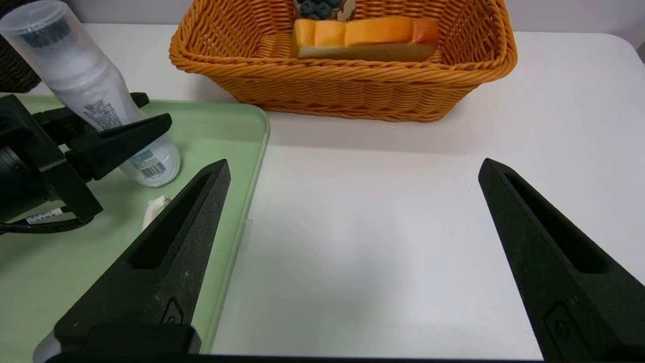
Question: Of the two, the translucent bottle near (x=96, y=100) and the spot at pixel (x=501, y=186), which is closest to the camera?
Answer: The spot at pixel (x=501, y=186)

Question: How far away does the spot at pixel (x=530, y=197) sit from the point where this was shot?
Answer: 3.6 in

Question: Which sits further from the lens, the spot at pixel (x=323, y=181) or the spot at pixel (x=102, y=83)?
Answer: The spot at pixel (x=323, y=181)

Question: How much depth separates the spot at pixel (x=374, y=281) from the spot at pixel (x=259, y=17)?
Answer: 6.0 in

Question: Has the spot at pixel (x=93, y=24) got more than 8.1 in of space between it and the camera? Reply YES or NO.
Answer: YES

Question: What's the as-the-crow-flies distance from the translucent bottle near (x=96, y=100) to the spot at pixel (x=259, y=17)?
Answer: 10.1 in

